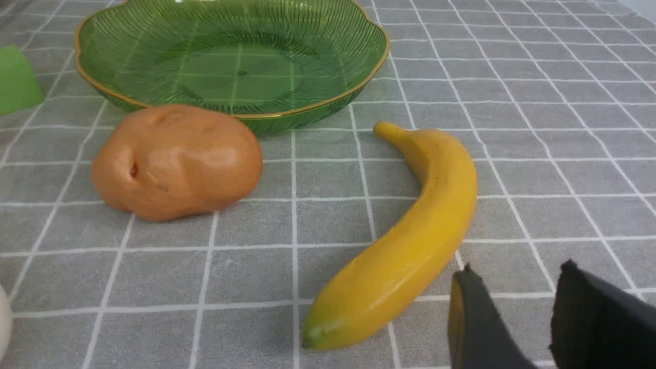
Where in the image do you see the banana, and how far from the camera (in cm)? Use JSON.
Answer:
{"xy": [410, 241], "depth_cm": 22.8}

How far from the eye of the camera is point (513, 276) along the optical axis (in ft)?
0.881

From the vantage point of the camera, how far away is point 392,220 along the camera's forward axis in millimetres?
294

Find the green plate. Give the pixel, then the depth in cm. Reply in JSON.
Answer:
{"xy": [230, 57], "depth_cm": 43.8}

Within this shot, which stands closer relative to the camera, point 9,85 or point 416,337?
point 416,337

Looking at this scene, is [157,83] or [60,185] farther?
[157,83]

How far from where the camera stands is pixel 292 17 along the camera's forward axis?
472 millimetres

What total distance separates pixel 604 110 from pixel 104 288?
1.339 feet

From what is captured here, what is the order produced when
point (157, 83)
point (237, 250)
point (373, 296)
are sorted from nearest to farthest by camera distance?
point (373, 296) < point (237, 250) < point (157, 83)

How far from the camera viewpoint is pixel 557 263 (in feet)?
0.912

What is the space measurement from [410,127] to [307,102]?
0.088 m

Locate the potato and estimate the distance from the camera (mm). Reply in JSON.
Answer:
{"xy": [177, 161], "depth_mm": 246}

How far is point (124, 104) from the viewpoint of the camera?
0.323 m

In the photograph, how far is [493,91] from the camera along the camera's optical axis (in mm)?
418

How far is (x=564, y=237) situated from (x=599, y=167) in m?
0.089

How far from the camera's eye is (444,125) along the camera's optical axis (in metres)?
0.374

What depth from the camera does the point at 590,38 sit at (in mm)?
512

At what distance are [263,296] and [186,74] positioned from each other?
247 mm

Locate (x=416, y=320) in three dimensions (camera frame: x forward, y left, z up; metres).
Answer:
(0.243, -0.041, -0.067)

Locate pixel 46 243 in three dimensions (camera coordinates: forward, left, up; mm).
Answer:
(267, 167, -29)
